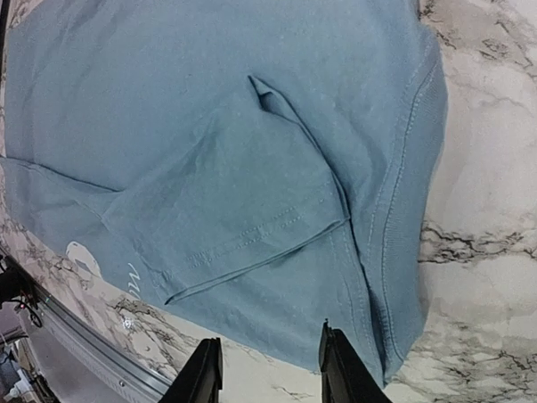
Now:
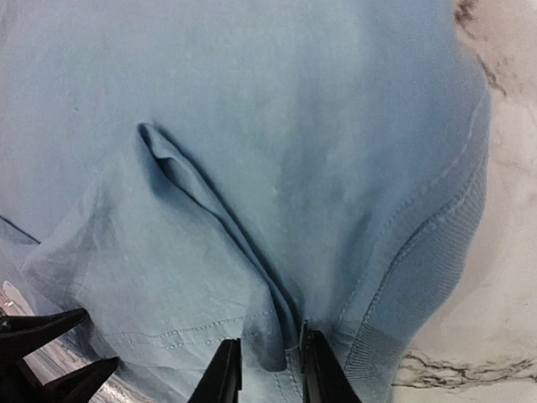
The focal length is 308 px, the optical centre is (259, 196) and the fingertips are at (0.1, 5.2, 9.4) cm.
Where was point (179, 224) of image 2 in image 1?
[274, 127]
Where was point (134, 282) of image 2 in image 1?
[224, 194]
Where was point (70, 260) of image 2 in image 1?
[164, 189]
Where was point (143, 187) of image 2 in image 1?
[250, 109]
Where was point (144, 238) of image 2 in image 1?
[244, 147]
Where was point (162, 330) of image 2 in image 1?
[244, 229]
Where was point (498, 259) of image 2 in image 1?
[472, 145]
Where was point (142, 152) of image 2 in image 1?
[251, 89]
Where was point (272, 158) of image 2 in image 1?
[332, 89]
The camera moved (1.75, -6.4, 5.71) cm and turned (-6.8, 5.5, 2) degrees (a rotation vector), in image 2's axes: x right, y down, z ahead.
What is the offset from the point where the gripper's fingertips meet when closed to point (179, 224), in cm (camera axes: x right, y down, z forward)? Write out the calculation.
In image 1: (274, 127)
Lens distortion: small
Without the rotation = (274, 127) rotated by (6.8, -5.5, -2) degrees = (241, 87)
Shift in y = 87 − 224 = -137 px
Pixels from centre = 87 − 196 = -109 px
Depth = (focal length × move down − pixels from centre × move ahead) / shift = (308 × (-6.4) − (-109) × 5.71) / (-137) = (-1971.2 − (-622.39)) / (-137) = -1348.81 / (-137) = 9.8 cm
Right of the camera = (x − centre x) × depth / focal length = (179 − 259) × 9.8 / 308 = -2.5 cm
Down from the camera = (y − centre y) × depth / focal length = (224 − 196) × 9.8 / 308 = 0.9 cm
Offset = (right, down, depth) − fingertips = (-2.5, 0.9, 9.8) − (0.1, 5.2, 9.4) = (-2.6, -4.3, 0.4) cm
Is that point where the fingertips would close? no
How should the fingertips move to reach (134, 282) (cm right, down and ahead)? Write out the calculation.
In image 1: (224, 194)
Lens distortion: noticeable, but triangulation still works here
Without the rotation = (224, 194) rotated by (6.8, -5.5, -2) degrees = (193, 159)
Shift in y = 159 − 282 = -123 px
Pixels from centre = 159 − 196 = -37 px
Depth = (focal length × move down − pixels from centre × move ahead) / shift = (308 × (-6.4) − (-37) × 5.71) / (-123) = (-1971.2 − (-211.27)) / (-123) = -1759.93 / (-123) = 14.3 cm
Right of the camera ≈ -6.4 cm
Down from the camera ≈ 4.3 cm
Offset = (right, down, depth) − fingertips = (-6.4, 4.3, 14.3) − (0.1, 5.2, 9.4) = (-6.5, -0.9, 4.9) cm
Is that point where the fingertips would close? no
